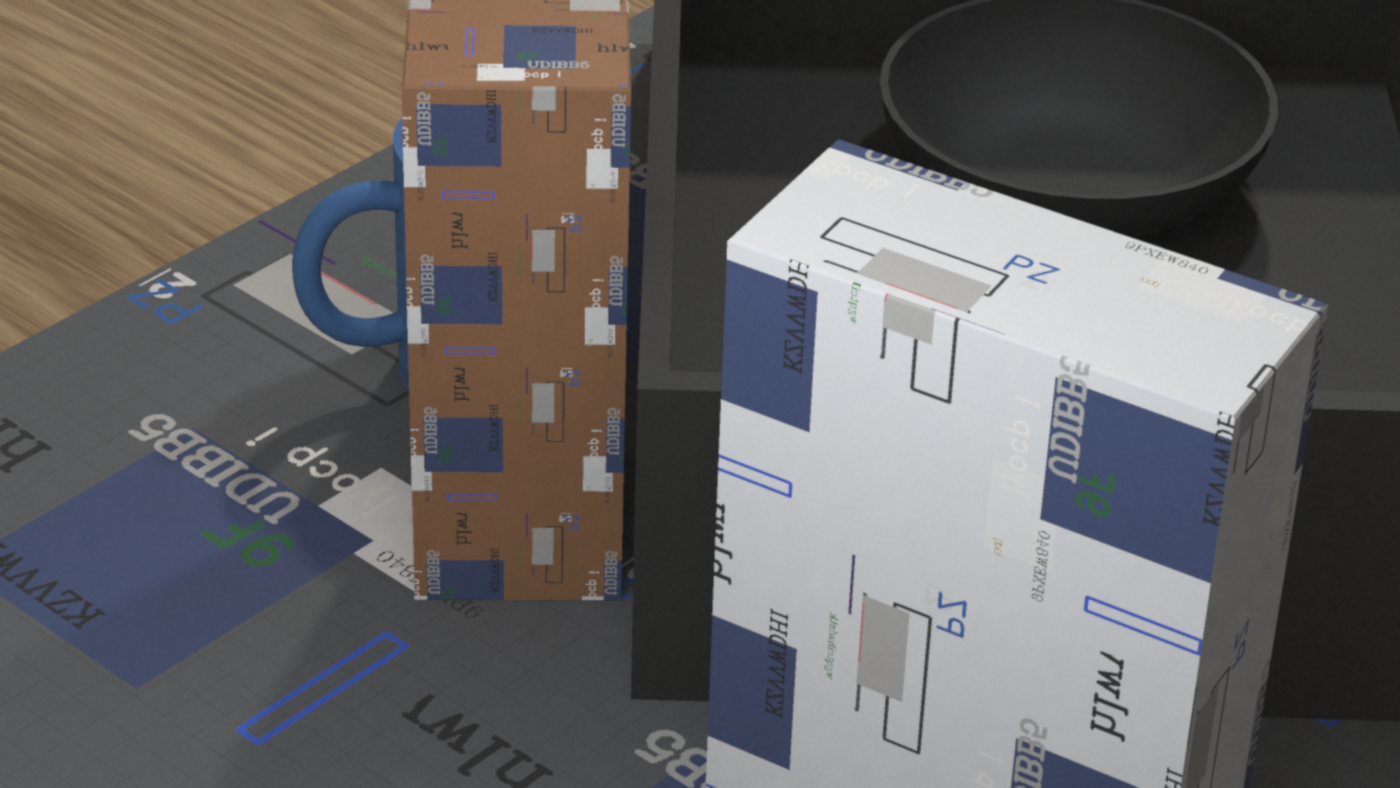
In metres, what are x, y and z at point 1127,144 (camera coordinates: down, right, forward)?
(-0.096, 0.164, 1.351)

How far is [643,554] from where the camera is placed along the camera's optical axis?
3.478 ft

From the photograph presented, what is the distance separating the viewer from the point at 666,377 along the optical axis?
3.374 ft

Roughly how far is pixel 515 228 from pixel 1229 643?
0.256 metres

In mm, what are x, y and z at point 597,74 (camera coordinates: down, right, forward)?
(-93, -30, 1024)

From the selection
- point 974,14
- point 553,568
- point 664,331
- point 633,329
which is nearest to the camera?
point 664,331

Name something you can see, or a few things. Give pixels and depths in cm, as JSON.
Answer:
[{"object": "box", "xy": [517, 295], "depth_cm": 106.0}]

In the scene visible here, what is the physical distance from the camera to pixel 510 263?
1.053 m

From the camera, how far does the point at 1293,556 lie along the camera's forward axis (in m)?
1.058

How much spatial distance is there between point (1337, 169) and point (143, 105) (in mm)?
1352

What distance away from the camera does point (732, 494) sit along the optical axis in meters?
0.962

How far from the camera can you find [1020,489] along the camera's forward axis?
2.972ft

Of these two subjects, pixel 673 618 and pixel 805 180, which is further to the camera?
pixel 673 618

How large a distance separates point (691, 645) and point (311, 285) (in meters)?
0.201

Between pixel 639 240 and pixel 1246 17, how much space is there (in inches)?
10.79

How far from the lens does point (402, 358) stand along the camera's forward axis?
1219mm

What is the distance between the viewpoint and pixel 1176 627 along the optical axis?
90.2cm

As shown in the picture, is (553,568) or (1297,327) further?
(553,568)
